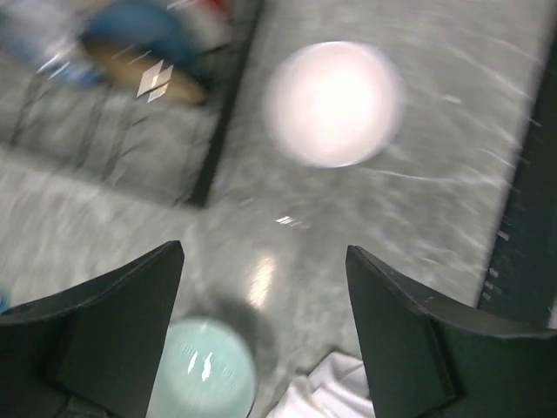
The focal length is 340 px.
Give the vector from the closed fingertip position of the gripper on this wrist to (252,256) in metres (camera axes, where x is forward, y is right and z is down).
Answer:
(0.222, -0.021, 0.032)

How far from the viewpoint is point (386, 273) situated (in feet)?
0.355

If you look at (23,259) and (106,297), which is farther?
(23,259)

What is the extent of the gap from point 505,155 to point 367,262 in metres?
0.314

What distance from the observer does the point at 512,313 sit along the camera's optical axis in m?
0.331

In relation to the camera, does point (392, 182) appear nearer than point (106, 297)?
No

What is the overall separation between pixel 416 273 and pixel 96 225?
1.189 ft

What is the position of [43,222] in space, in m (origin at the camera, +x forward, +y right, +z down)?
(0.408, -0.283, 0.014)

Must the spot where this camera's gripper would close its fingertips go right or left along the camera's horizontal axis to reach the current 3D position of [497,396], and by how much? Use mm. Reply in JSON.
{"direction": "right", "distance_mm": 40}

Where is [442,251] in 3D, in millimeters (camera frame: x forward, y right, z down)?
(347, 169, 41)

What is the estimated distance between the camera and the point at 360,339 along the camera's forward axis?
0.127 metres

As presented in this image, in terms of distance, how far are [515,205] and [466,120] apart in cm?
10.1

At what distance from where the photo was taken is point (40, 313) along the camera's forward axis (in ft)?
0.234

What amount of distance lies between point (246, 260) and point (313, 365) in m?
0.129

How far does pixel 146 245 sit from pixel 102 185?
0.300ft

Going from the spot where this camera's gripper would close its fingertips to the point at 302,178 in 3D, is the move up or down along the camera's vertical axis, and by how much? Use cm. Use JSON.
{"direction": "up", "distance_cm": 5.3}

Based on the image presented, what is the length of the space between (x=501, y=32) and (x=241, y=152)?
1.008 ft

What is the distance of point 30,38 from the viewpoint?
0.379 m

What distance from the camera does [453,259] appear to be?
0.345 meters

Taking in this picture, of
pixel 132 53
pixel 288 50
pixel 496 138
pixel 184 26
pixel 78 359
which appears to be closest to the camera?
pixel 78 359

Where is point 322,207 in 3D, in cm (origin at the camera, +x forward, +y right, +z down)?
(36.7, 4.8, -0.4)

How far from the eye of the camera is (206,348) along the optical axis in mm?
347

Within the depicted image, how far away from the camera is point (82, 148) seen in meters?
0.407

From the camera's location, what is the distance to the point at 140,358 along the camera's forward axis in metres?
0.107

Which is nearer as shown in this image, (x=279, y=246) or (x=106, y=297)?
(x=106, y=297)

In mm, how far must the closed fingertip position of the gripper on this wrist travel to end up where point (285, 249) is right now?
220

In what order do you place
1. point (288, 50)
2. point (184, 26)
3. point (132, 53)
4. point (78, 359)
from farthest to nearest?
point (288, 50), point (184, 26), point (132, 53), point (78, 359)
